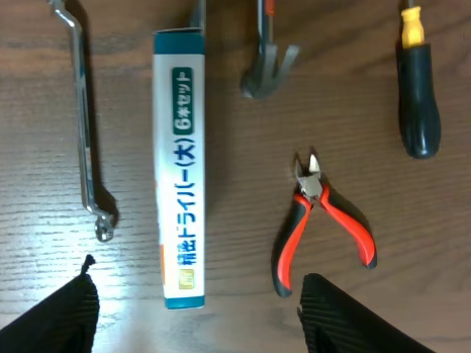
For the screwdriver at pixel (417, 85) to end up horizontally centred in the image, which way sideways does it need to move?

left

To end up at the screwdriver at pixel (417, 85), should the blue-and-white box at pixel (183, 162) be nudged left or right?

right

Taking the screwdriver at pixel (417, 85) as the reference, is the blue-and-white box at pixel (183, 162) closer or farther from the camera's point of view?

closer

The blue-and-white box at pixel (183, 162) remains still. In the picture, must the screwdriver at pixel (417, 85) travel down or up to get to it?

down

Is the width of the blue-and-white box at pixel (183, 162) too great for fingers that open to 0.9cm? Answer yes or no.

yes

